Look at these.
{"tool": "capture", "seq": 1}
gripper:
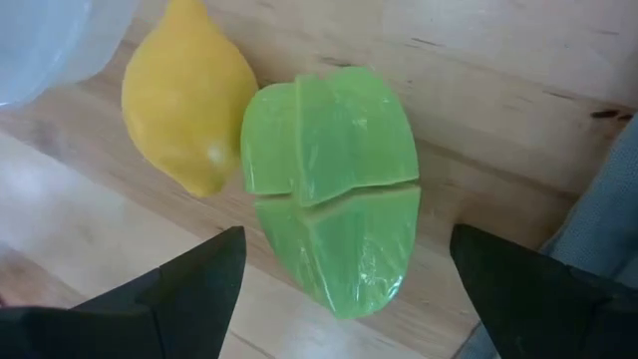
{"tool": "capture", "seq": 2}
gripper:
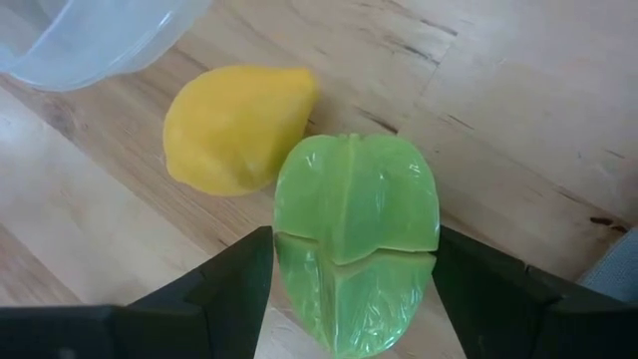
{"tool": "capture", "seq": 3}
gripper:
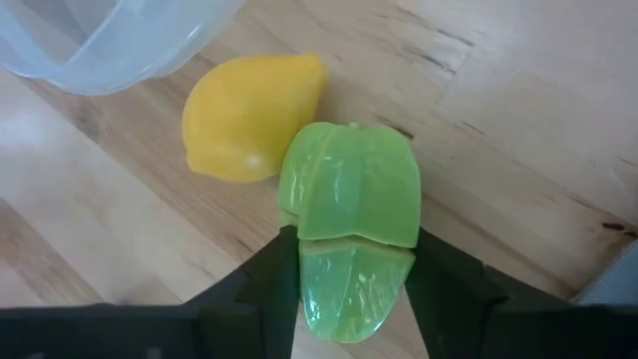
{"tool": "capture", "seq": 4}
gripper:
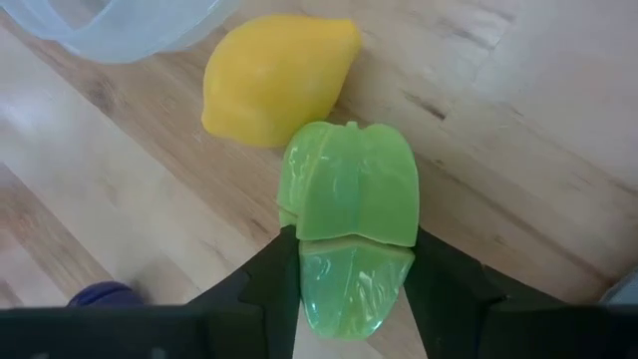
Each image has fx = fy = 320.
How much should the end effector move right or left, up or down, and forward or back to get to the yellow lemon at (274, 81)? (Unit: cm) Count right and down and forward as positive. (-3, -5, 1)
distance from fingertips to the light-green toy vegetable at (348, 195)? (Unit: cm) 3
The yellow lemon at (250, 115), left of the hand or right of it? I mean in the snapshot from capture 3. left
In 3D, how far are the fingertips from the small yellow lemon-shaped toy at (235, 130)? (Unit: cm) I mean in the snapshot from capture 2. 5
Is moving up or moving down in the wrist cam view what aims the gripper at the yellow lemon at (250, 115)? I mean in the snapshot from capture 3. up
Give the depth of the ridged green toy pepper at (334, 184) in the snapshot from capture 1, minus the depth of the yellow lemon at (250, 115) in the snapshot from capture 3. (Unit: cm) -2
